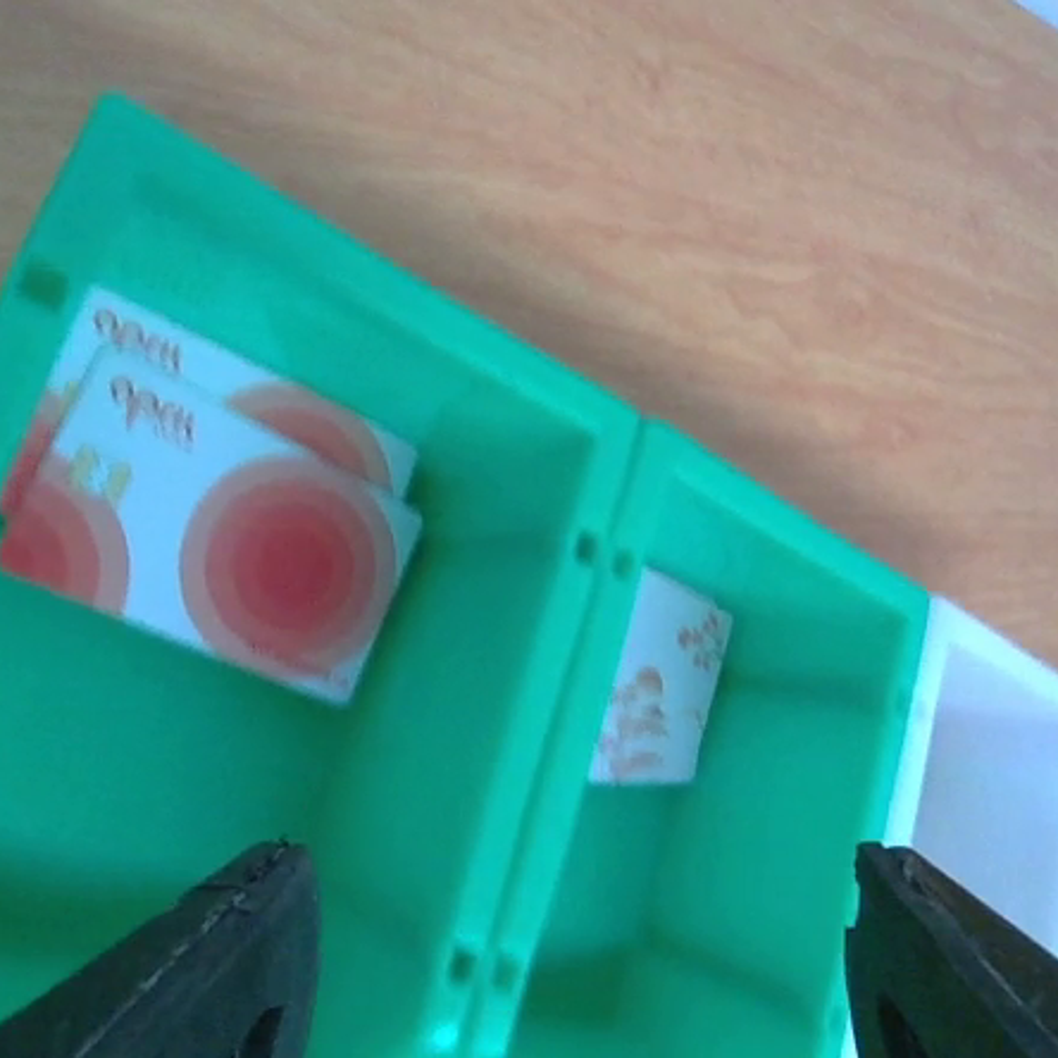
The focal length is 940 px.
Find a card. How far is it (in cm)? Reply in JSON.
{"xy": [167, 513], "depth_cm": 21.0}
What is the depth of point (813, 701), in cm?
28.7
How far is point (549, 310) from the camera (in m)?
0.294
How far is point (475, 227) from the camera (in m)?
0.279
